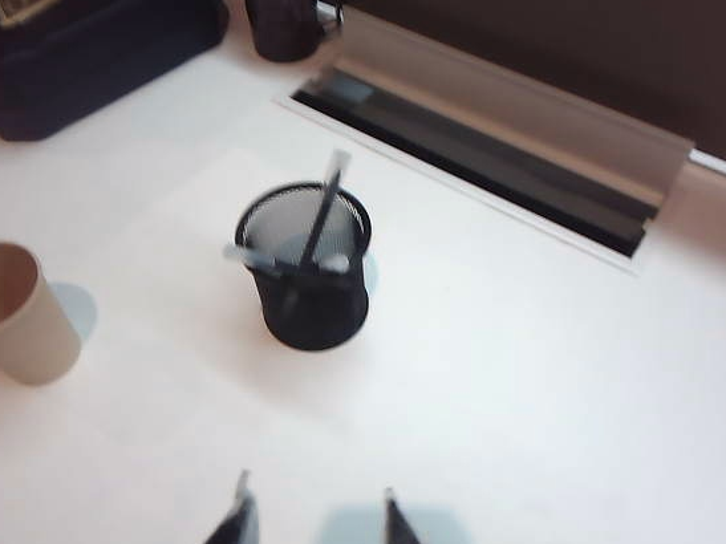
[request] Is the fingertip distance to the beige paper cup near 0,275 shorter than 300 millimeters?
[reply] no
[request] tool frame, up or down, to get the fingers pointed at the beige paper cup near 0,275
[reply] down
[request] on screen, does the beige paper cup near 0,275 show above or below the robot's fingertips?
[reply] above
